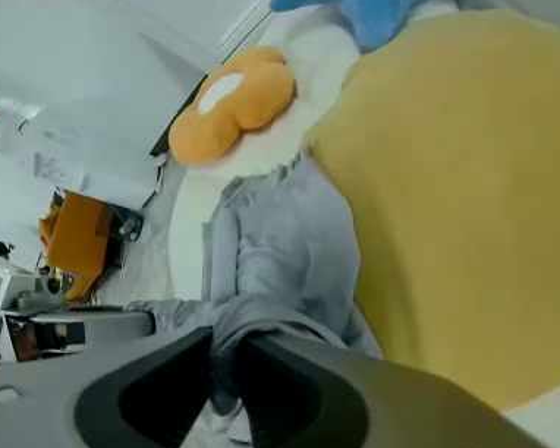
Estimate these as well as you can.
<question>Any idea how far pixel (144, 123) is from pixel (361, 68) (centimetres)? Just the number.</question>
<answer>127.4</answer>
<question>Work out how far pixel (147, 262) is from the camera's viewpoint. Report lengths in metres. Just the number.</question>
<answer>1.033</answer>
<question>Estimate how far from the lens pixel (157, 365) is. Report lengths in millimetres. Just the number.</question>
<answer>60</answer>
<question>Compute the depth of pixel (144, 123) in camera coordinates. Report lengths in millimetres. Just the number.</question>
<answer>1058</answer>
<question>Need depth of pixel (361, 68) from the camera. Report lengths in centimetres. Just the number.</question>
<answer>22.5</answer>
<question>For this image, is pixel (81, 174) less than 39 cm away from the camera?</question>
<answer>no</answer>
